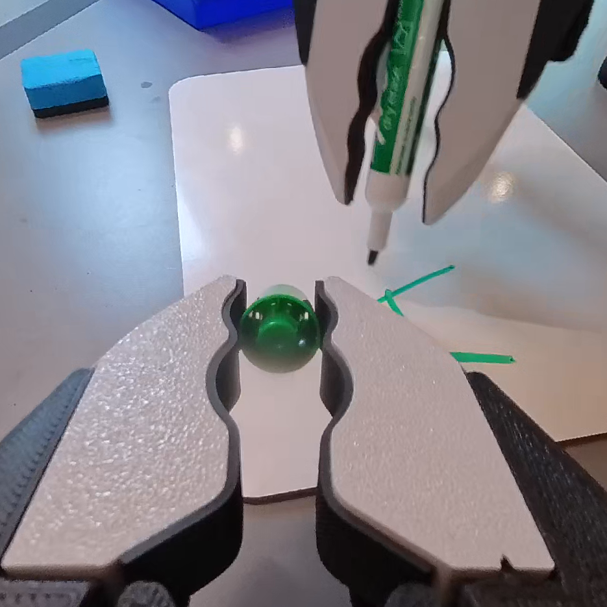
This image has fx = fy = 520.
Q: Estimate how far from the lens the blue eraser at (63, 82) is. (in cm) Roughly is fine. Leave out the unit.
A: 34
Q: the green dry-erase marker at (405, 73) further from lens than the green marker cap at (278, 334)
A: Yes.
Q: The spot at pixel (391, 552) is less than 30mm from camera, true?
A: No.
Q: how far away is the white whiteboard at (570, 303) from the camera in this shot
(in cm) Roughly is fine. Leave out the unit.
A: 23
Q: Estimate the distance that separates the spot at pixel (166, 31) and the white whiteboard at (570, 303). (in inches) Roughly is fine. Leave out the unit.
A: 16
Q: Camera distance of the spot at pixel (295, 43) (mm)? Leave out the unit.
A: 431
